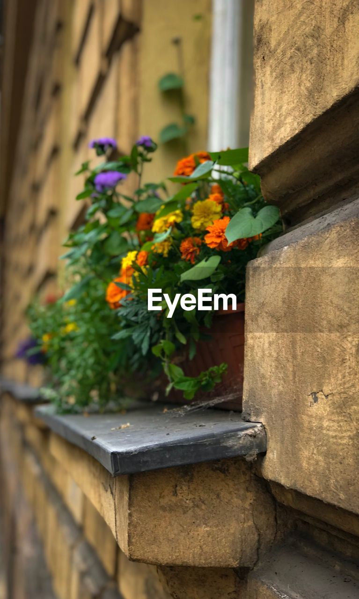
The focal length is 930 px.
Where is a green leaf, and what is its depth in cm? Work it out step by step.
Pixel: (251, 222)
Edge pixels: (225, 233), (279, 211)
Apparent size = sqrt((279 - 225)^2 + (233 - 211)^2) = 58 px
Physical size ≈ 8.7 cm
Distance from the camera = focal length * physical size / apparent size = 930 * 8.7 / 58 = 139.5 cm
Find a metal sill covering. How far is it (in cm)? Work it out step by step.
Pixel: (157, 436)
Edge pixels: (34, 412), (265, 440)
Apparent size = sqrt((265 - 34)^2 + (440 - 412)^2) = 233 px
Physical size ≈ 32.9 cm
Distance from the camera = focal length * physical size / apparent size = 930 * 32.9 / 233 = 131.3 cm
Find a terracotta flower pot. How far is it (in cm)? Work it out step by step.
Pixel: (218, 354)
Edge pixels: (209, 399), (238, 304)
Apparent size = sqrt((238 - 209)^2 + (399 - 304)^2) = 99 px
Physical size ≈ 16.1 cm
Distance from the camera = focal length * physical size / apparent size = 930 * 16.1 / 99 = 151.2 cm
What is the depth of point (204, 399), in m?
1.56
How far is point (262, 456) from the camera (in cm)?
131.3
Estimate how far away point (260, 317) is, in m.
1.33
